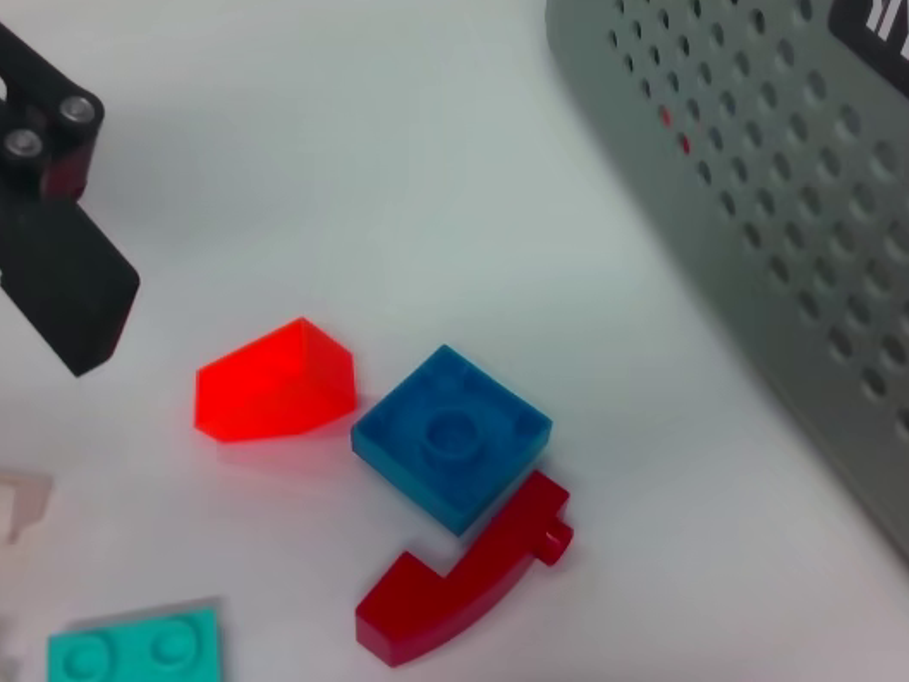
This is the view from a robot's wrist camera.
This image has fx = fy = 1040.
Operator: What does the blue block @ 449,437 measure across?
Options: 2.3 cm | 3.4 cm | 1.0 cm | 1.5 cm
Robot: 3.4 cm
